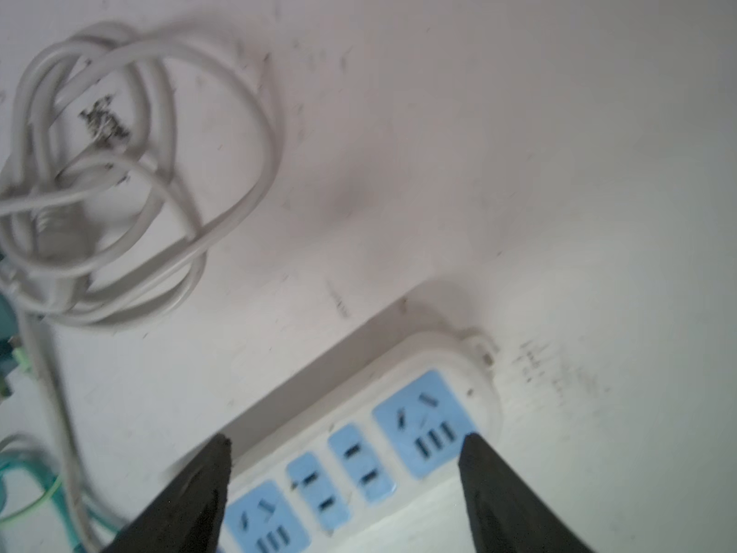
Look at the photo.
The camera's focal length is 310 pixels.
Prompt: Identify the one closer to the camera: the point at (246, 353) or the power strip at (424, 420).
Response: The power strip at (424, 420).

